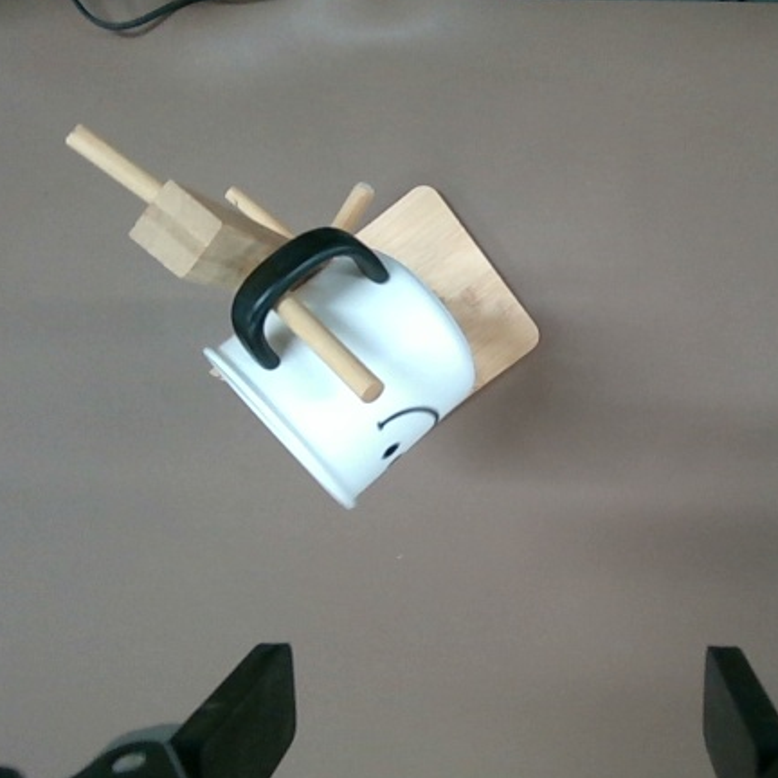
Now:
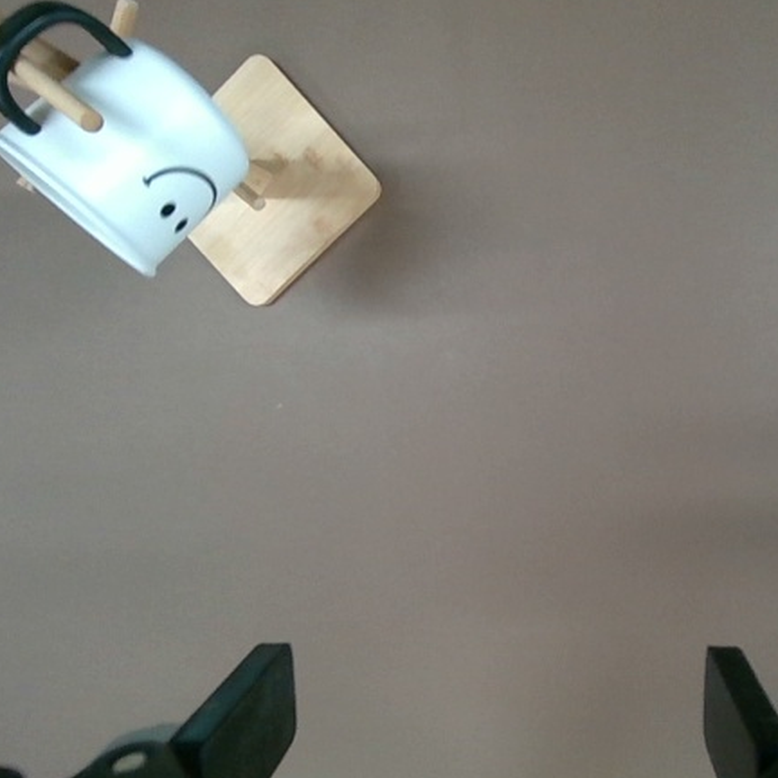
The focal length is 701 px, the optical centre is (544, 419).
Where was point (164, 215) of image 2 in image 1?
[386, 455]
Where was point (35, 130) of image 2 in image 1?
[273, 364]
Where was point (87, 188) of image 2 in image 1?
[320, 429]
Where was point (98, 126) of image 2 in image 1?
[373, 397]
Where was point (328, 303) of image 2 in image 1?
[466, 453]
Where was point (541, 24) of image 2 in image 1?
[731, 185]
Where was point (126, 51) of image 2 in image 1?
[384, 276]
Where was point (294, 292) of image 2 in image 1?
[430, 441]
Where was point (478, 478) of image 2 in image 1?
[607, 658]
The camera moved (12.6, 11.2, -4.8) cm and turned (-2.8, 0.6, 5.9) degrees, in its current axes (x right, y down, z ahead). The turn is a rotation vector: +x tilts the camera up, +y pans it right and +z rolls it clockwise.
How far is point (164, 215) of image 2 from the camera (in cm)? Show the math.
Same point in image 1: (386, 455)
Lens distortion: small
Corrected for the turn = (386, 455) rotated by (2.8, -0.6, -5.9) degrees = (381, 437)
Shift in y = 437 - 215 = 222 px
Pixels from centre = 437 - 419 = 18 px
Depth = (focal length × move down - pixels from centre × move ahead) / shift = (701 × 11.2 - 18 × (-4.8)) / 222 = (7851.2 - (-86.4)) / 222 = 7937.6 / 222 = 35.8 cm
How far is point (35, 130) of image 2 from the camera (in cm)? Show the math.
Same point in image 1: (273, 364)
Lens distortion: small
Corrected for the turn = (273, 364) rotated by (2.8, -0.6, -5.9) degrees = (257, 358)
Shift in y = 358 - 130 = 228 px
Pixels from centre = 358 - 419 = -61 px
Depth = (focal length × move down - pixels from centre × move ahead) / shift = (701 × 11.2 - (-61) × (-4.8)) / 228 = (7851.2 - 292.8) / 228 = 7558.4 / 228 = 33.2 cm
